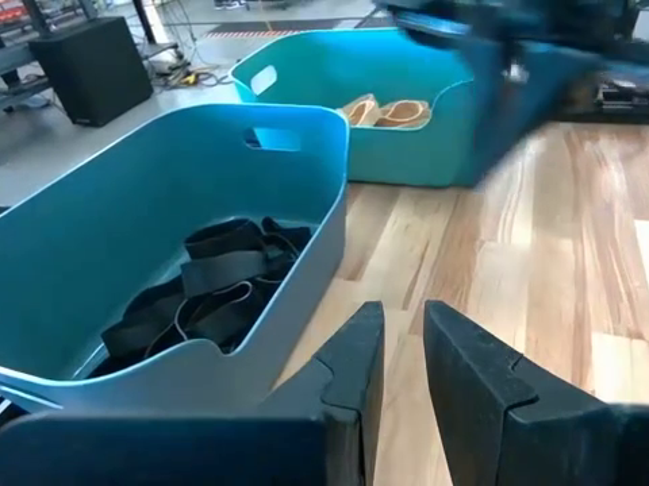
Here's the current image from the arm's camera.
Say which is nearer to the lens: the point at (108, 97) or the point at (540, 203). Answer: The point at (540, 203)
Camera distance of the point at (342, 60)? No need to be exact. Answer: 57 cm
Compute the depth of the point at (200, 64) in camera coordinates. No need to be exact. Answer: 406 cm
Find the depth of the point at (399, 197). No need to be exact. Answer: 46 cm
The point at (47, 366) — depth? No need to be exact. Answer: 32 cm
